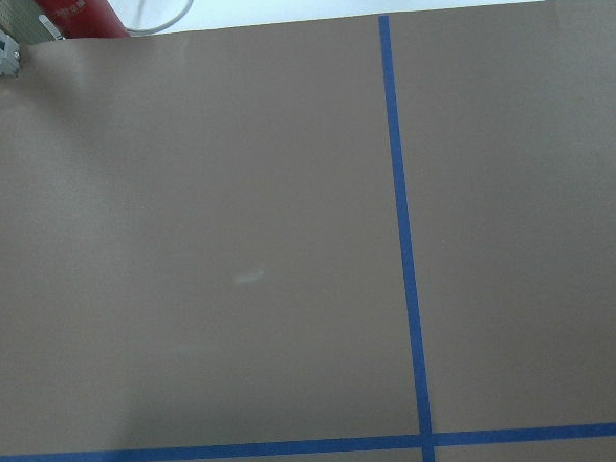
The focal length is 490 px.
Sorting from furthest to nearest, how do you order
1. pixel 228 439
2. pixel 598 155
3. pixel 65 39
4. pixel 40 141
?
1. pixel 65 39
2. pixel 40 141
3. pixel 598 155
4. pixel 228 439

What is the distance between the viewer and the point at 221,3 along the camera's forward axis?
621mm

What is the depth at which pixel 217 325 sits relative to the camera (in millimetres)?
431

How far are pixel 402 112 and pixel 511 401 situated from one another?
0.28m

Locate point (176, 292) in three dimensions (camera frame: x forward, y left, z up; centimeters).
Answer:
(44.1, 11.9, -5.6)

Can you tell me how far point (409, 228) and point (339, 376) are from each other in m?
0.14

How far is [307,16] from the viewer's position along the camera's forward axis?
60.3 cm

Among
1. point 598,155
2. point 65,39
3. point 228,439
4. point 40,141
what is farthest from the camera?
point 65,39

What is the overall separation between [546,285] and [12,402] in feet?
1.57

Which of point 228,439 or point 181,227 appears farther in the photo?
point 181,227

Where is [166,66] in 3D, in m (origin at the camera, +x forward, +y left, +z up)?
(0.498, 0.144, 0.167)

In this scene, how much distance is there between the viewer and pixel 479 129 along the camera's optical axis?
1.498 ft

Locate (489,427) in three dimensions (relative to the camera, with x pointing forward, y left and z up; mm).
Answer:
(393, -148, -161)

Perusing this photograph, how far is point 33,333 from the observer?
0.44 m

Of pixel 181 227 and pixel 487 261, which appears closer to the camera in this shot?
pixel 487 261

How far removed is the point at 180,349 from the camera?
0.43m

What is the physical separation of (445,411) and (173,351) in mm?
238

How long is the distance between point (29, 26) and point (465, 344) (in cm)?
55.3

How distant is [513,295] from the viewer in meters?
0.42

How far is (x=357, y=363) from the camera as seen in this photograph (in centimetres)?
41.4

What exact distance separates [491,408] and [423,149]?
234mm

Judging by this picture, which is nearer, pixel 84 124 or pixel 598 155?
pixel 598 155

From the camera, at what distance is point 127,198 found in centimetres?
46.7
